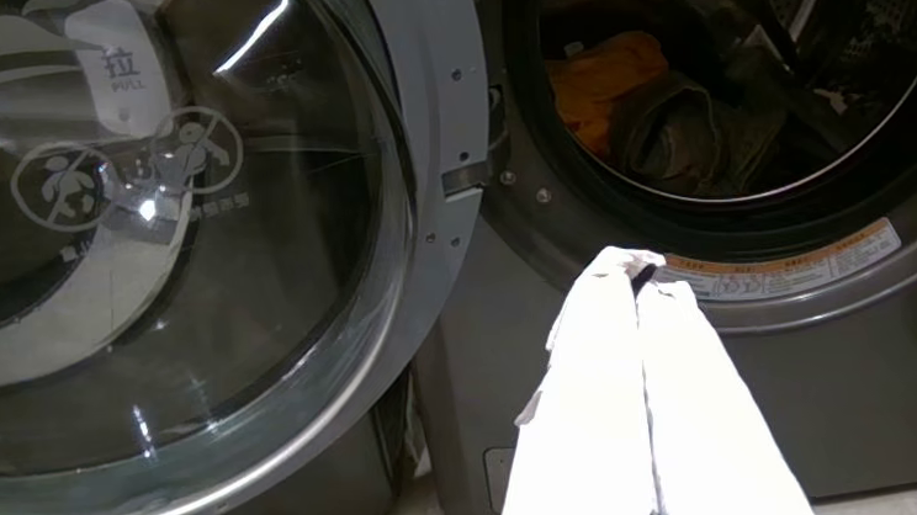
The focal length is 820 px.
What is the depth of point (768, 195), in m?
0.816
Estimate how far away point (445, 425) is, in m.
0.842
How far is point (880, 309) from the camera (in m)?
0.785
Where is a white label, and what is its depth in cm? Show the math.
Pixel: (732, 282)
Endpoints: (688, 282), (899, 245)
Span in the image = √((899 − 688)² + (282 − 245)²) = 214 px
Physical span ≈ 20.3 cm
Distance from the camera = focal length × physical span / span in the image = 820 × 20.3 / 214 = 77.8 cm
